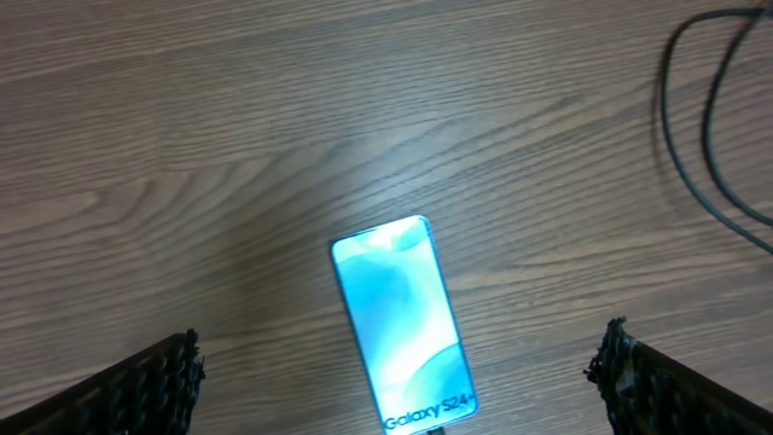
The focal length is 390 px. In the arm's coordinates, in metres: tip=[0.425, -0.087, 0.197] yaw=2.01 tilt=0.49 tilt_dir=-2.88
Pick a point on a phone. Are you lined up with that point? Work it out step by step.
Phone: at (384, 257)
Where the gripper would land: (359, 270)
Gap right in the image ≈ 0.019 m
Gap up in the image ≈ 0.010 m
Image right, in the arm's axes = (cos(yaw), sin(yaw)) = (cos(2.01), sin(2.01)) = (-0.425, 0.905)
Image up, in the arm's axes = (-sin(yaw), cos(yaw)) = (-0.905, -0.425)
Move = gap right × image right + gap up × image up = 0.019 × (-0.425, 0.905) + 0.010 × (-0.905, -0.425) = (-0.017, 0.013) m
Goal = tip + move = (0.425, -0.087) + (-0.017, 0.013) = (0.408, -0.074) m
Length of the move = √((-0.017)² + 0.013²) = 0.021 m
Lined up (within 0.02 m)? 0.021 ≥ 0.02, so no
